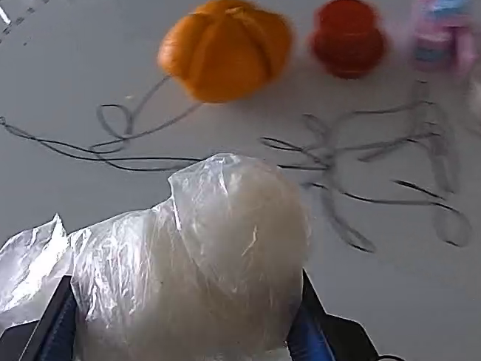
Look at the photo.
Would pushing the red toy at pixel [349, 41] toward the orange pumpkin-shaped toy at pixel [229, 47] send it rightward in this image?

no

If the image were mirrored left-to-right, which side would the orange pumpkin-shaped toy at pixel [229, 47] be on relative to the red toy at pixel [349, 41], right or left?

right

